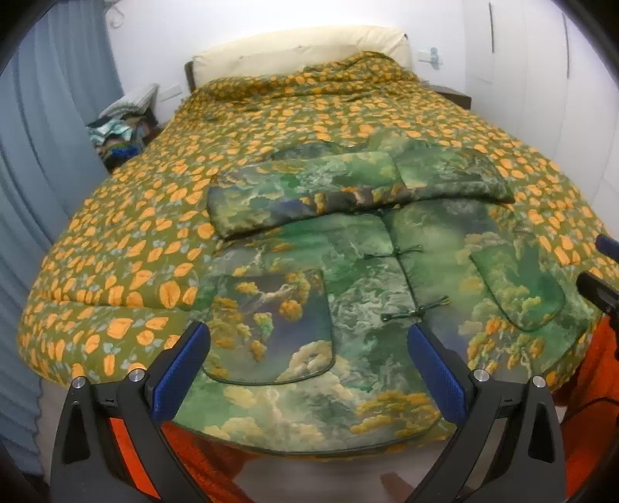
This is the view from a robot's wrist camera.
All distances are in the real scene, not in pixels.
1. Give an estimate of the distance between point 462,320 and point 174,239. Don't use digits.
Nineteen inches
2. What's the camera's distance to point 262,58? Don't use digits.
Fifty-one inches
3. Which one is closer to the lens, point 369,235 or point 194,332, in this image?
Point 194,332
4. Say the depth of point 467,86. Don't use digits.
Fifty-one inches
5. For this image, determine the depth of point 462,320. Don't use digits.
Nine inches
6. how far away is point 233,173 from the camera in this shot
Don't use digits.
Seventeen inches
